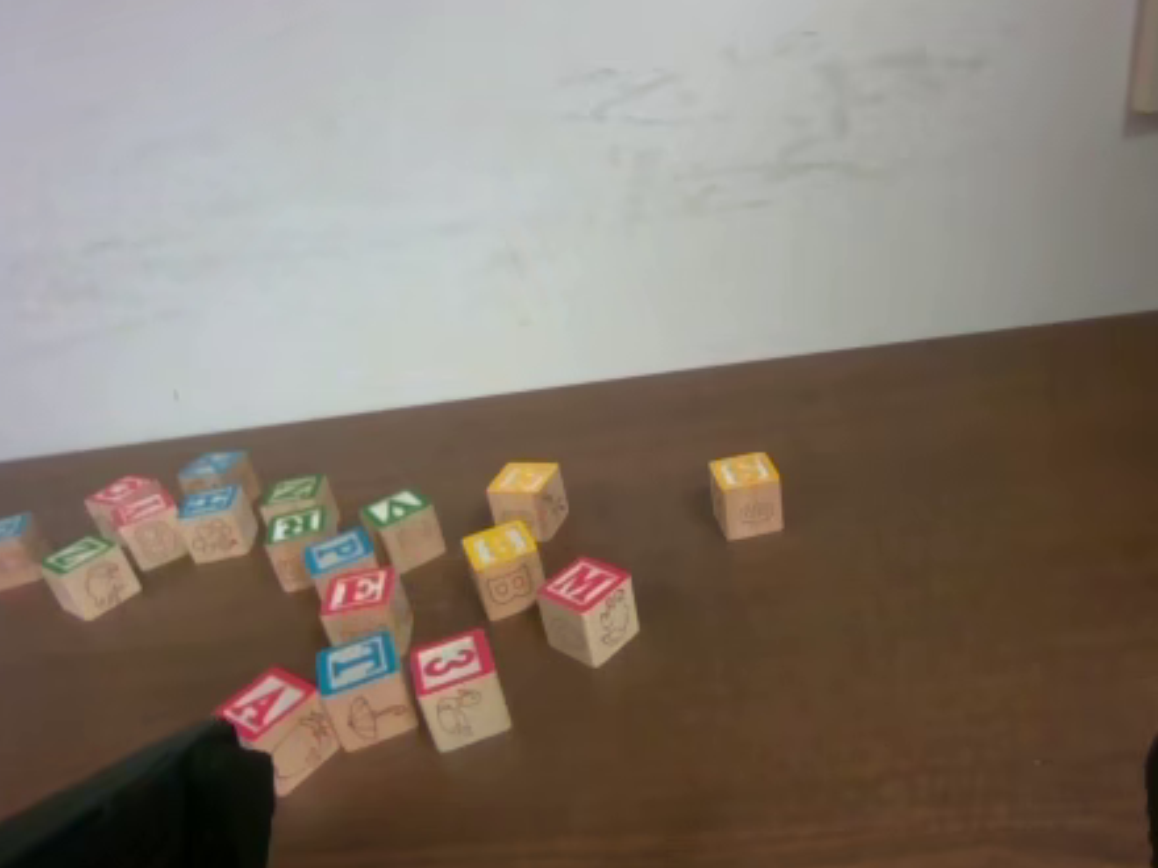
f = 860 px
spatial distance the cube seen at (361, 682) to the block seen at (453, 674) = 3.6 cm
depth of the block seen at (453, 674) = 32.8 cm
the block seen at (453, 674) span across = 3.0 cm
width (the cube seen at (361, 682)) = 3.0 cm
